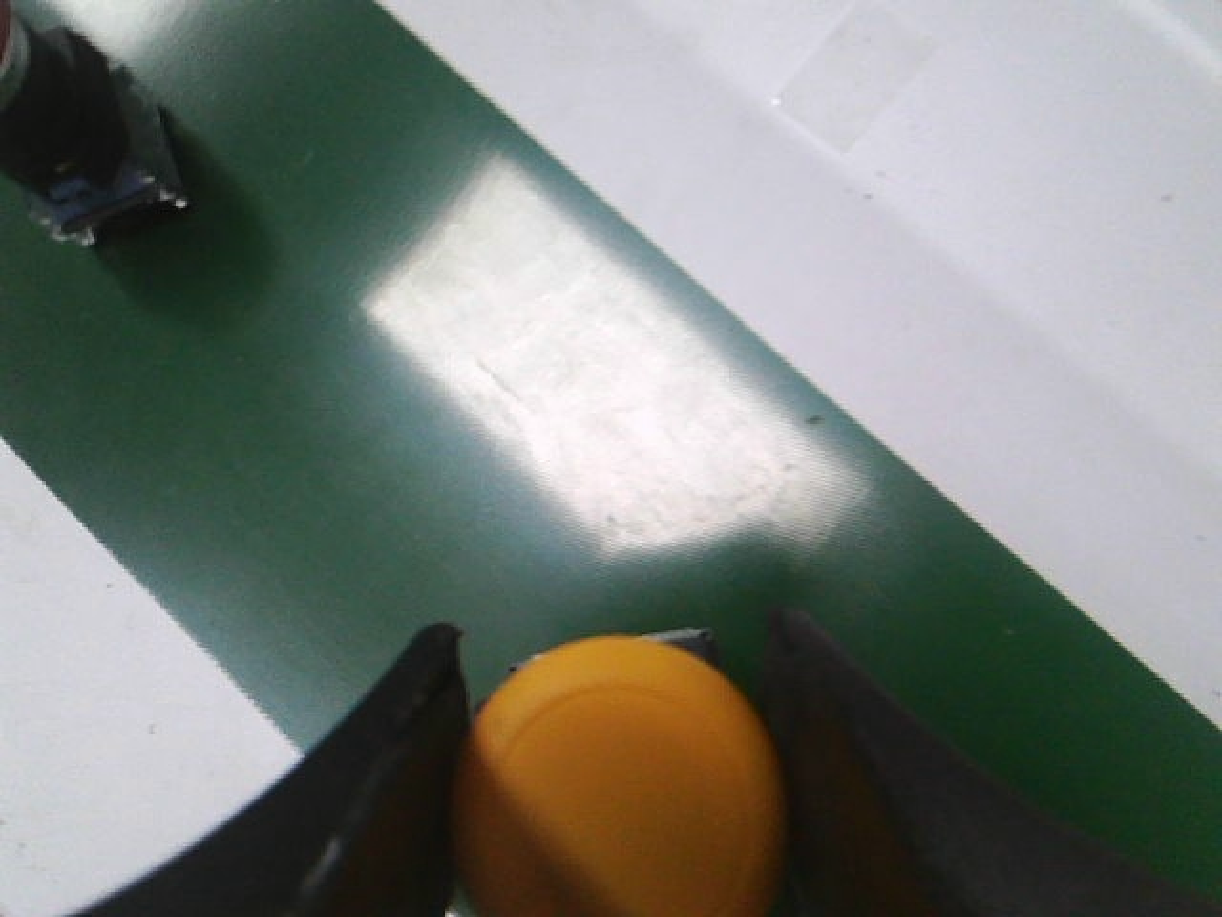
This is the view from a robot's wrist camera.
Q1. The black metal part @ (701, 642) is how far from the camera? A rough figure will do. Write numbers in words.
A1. Eighteen centimetres.

